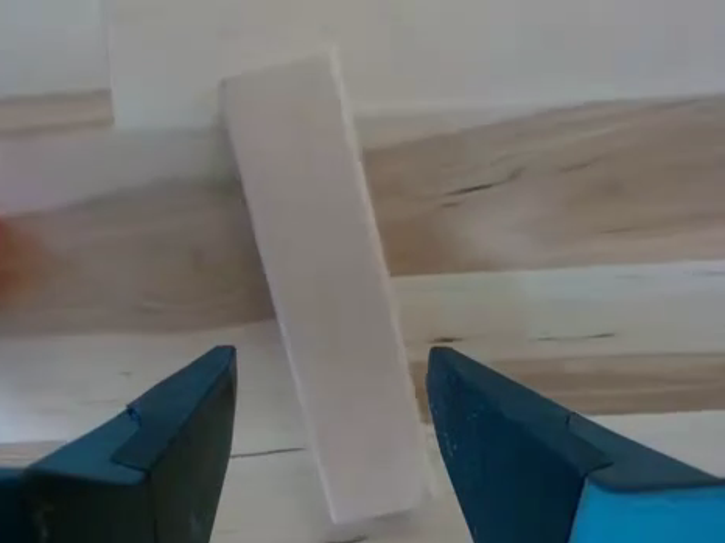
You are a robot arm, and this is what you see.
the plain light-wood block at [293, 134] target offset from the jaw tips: left 11 millimetres / up 47 millimetres / forward 42 millimetres
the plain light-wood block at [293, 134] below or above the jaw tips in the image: above
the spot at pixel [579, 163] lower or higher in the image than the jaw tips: higher
